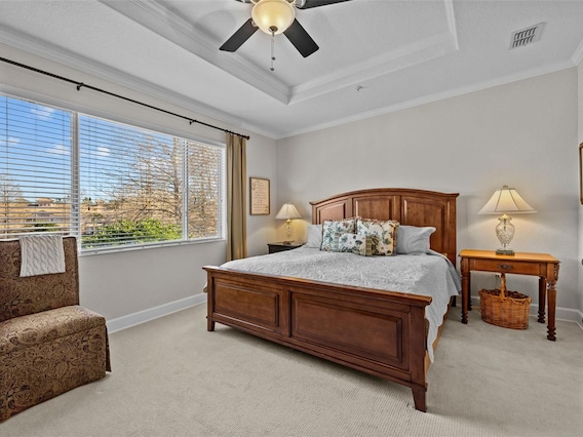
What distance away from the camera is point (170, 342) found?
109 inches

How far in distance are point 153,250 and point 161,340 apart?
1.10 meters

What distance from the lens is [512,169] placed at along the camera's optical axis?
3.40 m

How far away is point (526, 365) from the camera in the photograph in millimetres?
2258

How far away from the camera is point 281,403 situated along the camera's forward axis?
6.11ft

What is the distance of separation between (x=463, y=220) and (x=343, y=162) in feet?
6.18

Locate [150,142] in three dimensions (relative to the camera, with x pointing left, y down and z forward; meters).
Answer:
(1.69, -0.92, 3.51)

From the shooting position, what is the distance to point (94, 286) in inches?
115

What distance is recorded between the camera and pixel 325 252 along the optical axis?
3.54m

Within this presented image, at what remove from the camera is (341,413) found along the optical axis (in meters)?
1.76

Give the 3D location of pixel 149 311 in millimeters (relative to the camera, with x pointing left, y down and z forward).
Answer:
(1650, 1076, 3396)

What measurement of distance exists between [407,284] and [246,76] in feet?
8.97

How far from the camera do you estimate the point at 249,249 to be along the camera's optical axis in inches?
190

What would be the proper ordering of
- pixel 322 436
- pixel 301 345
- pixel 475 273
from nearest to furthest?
pixel 322 436
pixel 301 345
pixel 475 273

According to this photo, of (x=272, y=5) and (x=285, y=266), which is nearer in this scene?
(x=272, y=5)

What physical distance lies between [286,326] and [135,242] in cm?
207

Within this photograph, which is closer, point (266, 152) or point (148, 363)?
point (148, 363)

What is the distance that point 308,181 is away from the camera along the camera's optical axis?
16.6ft

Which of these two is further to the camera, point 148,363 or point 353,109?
point 353,109

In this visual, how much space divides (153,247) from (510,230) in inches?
160

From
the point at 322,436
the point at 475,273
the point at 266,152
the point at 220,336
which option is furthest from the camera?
the point at 266,152

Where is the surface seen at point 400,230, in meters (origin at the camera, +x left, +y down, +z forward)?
(-1.33, 0.14, 3.59)

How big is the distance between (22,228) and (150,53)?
190cm
